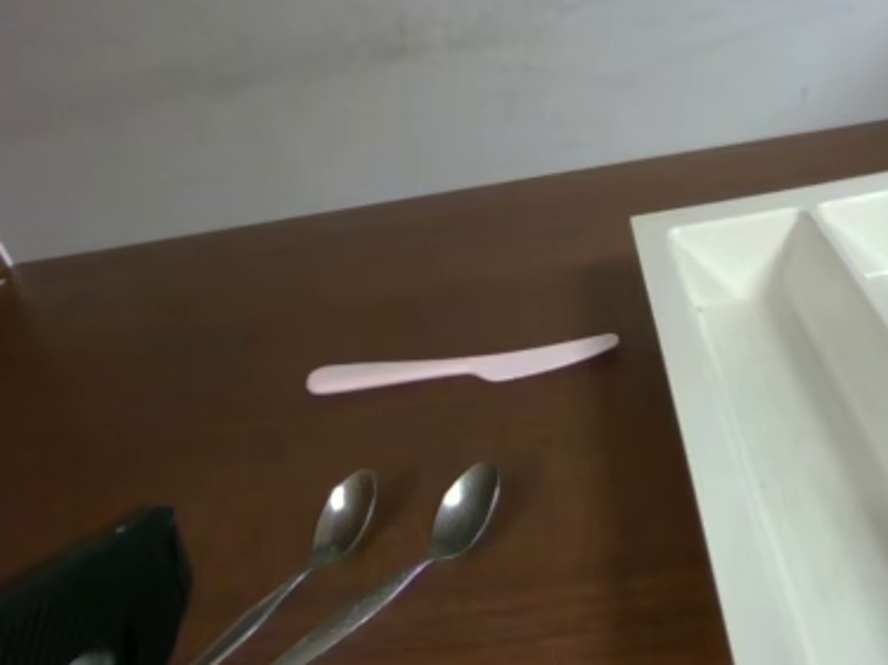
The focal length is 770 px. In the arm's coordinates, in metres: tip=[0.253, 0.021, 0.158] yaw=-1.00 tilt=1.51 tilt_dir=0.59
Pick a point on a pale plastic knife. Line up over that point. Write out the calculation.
Pale plastic knife: pixel (339, 377)
Going straight down, the gripper lands: below the image
Offset right in the image ≈ -0.155 m
Offset up in the image ≈ 0.279 m
Image right, in the arm's axes = (cos(yaw), sin(yaw)) = (cos(-1.00), sin(-1.00)) = (0.540, -0.841)
Image up, in the arm's axes = (-sin(yaw), cos(yaw)) = (0.841, 0.540)
Move = offset right * image right + offset up * image up = -0.155 * (0.540, -0.841) + 0.279 * (0.841, 0.540) = (0.151, 0.281) m
Target = tip + move = (0.253, 0.021) + (0.151, 0.281) = (0.404, 0.302) m
Length of the move = sqrt(0.151^2 + 0.281^2) = 0.319 m
Lined up to begin with (within 0.02 m)? 0.319 >= 0.02, so no
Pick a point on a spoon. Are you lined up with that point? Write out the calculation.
Spoon: pixel (470, 498)
Going straight down, the gripper lands: below the image
Offset right in the image ≈ -0.063 m
Offset up in the image ≈ 0.161 m
Image right, in the arm's axes = (cos(yaw), sin(yaw)) = (cos(-1.00), sin(-1.00)) = (0.540, -0.841)
Image up, in the arm's axes = (-sin(yaw), cos(yaw)) = (0.841, 0.540)
Move = offset right * image right + offset up * image up = -0.063 * (0.540, -0.841) + 0.161 * (0.841, 0.540) = (0.101, 0.140) m
Target = tip + move = (0.253, 0.021) + (0.101, 0.140) = (0.354, 0.161) m
Length of the move = sqrt(0.101^2 + 0.140^2) = 0.173 m
Lined up (within 0.02 m)? 0.173 >= 0.02, so no
